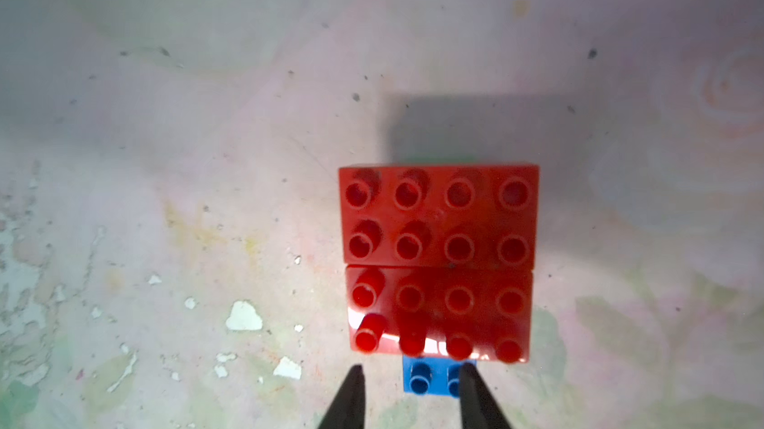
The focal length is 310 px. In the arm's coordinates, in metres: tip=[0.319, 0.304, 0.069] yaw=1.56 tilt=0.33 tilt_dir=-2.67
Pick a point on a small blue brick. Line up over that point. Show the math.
Small blue brick: pixel (429, 374)
Where the gripper would land: (411, 354)
Gap right in the image ≈ 0.005 m
Gap up in the image ≈ -0.016 m
Image right, in the arm's axes = (cos(yaw), sin(yaw)) = (cos(1.56), sin(1.56)) = (0.011, 1.000)
Image up, in the arm's axes = (-sin(yaw), cos(yaw)) = (-1.000, 0.011)
Move = gap right × image right + gap up × image up = 0.005 × (0.011, 1.000) + (-0.016) × (-1.000, 0.011) = (0.016, 0.005) m
Goal = tip + move = (0.319, 0.304) + (0.016, 0.005) = (0.335, 0.309) m
Length of the move = √(0.016² + 0.005²) = 0.017 m
Lined up already (within 0.02 m)? 0.017 < 0.02, so yes
